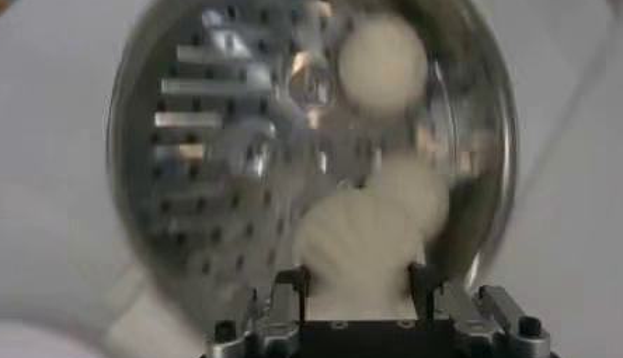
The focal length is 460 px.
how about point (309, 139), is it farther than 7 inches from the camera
Yes.
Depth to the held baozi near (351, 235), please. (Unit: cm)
About 23.6 centimeters from the camera.
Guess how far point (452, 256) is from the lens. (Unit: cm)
I'd say 36.4 centimeters.
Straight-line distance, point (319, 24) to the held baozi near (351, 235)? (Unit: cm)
I'd say 20.1 centimeters.
